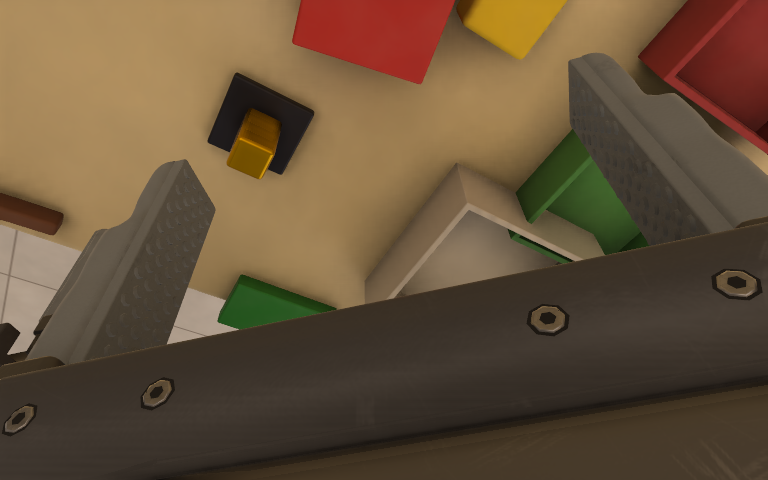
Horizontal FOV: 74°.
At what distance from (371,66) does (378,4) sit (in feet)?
0.113

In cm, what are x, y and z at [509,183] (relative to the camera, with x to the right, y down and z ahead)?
(10.3, -4.6, 41.7)

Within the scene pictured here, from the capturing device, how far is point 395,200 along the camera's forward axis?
424 millimetres

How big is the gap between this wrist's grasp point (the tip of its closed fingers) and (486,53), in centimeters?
23.2

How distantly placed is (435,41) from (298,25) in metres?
0.078

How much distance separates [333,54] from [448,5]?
2.74 inches

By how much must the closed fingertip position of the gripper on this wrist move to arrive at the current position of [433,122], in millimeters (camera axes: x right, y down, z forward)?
(39, -58, 229)

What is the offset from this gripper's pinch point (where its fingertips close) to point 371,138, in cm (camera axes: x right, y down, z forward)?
(-0.7, -4.8, 23.6)

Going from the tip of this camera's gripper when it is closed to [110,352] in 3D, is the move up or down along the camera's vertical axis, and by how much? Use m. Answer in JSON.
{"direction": "down", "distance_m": 0.052}

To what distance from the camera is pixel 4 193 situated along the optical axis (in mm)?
406

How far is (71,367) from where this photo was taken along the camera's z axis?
0.075 meters

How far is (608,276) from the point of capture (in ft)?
0.204

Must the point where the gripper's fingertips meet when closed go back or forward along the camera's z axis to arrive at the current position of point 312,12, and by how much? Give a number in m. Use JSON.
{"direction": "forward", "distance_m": 0.129}

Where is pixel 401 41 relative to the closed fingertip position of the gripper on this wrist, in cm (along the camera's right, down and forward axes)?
(1.2, -8.4, 14.1)

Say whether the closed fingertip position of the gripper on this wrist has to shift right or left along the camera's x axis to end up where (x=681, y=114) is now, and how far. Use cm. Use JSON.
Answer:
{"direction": "right", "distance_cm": 6.3}

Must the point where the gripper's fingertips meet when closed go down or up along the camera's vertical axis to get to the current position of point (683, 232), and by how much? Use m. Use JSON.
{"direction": "down", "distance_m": 0.028}

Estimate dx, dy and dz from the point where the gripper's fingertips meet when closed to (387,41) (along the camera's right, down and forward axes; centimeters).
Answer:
(0.4, -8.4, 14.0)

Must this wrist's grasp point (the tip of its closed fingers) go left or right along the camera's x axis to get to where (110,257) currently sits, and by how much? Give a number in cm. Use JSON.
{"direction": "left", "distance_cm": 6.1}

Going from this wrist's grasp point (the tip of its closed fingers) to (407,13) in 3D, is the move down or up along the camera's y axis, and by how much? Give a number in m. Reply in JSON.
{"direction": "up", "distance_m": 0.096}

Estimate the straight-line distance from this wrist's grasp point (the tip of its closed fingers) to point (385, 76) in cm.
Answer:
22.2
